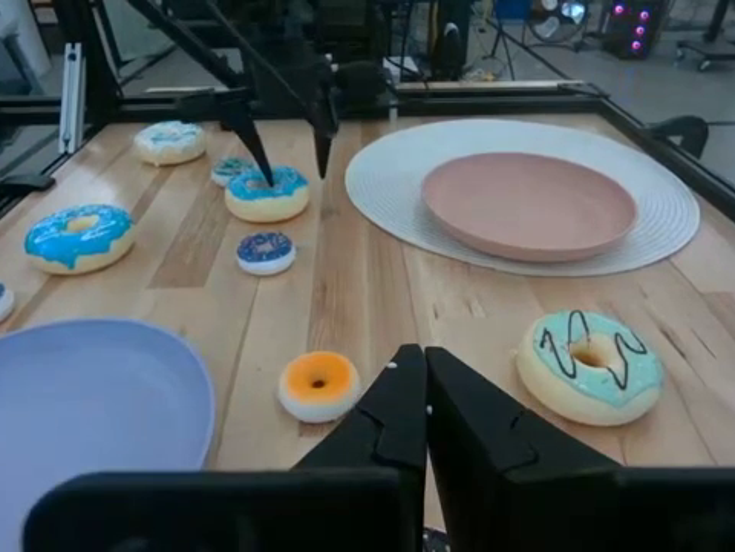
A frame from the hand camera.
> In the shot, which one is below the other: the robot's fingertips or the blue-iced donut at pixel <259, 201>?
the robot's fingertips
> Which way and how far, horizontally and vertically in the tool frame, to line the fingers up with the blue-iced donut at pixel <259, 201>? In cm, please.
11.9 cm left, 4.0 cm down
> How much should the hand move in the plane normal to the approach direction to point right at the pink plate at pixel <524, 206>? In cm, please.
13.5 cm right, 4.8 cm down
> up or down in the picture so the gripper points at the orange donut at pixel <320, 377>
down
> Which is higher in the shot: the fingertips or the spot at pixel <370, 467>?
the fingertips
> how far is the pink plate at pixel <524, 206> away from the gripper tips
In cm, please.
approximately 41.0 cm
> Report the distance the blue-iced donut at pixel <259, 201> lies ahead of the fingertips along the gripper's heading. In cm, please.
approximately 36.5 cm
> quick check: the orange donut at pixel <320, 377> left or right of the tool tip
left
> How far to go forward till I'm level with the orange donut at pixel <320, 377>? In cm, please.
approximately 16.6 cm
